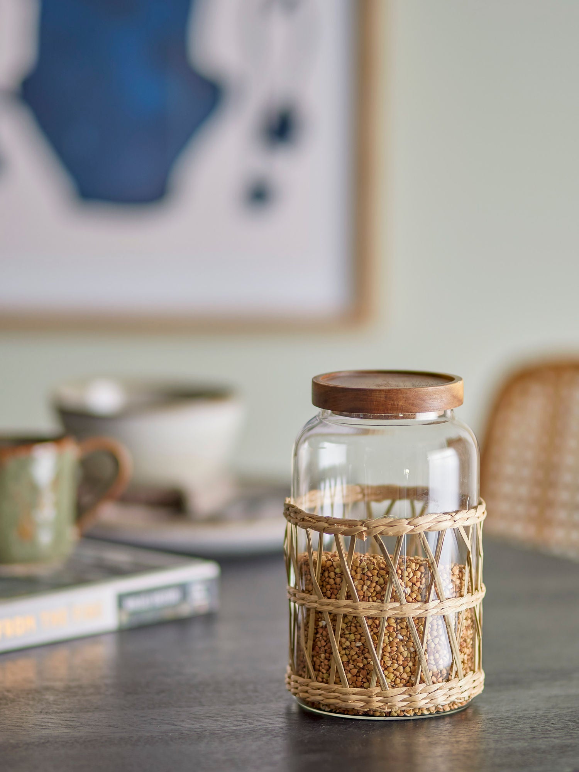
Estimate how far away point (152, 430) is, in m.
1.701
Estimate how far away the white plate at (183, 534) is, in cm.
158.6
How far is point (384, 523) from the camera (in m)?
1.153
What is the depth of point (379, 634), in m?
1.141
